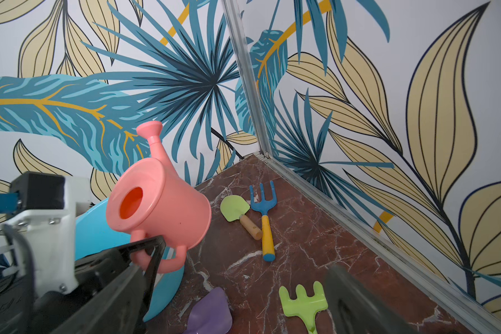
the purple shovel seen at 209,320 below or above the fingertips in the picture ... below
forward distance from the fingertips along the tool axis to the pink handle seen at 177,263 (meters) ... 0.122
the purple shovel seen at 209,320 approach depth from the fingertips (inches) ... 5.0
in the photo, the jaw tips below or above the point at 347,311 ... above
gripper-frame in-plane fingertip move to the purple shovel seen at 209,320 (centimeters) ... 4.6 to the left, then 29.8 down
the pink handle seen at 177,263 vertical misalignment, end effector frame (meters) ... 0.151 down
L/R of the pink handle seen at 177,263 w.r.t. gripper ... left
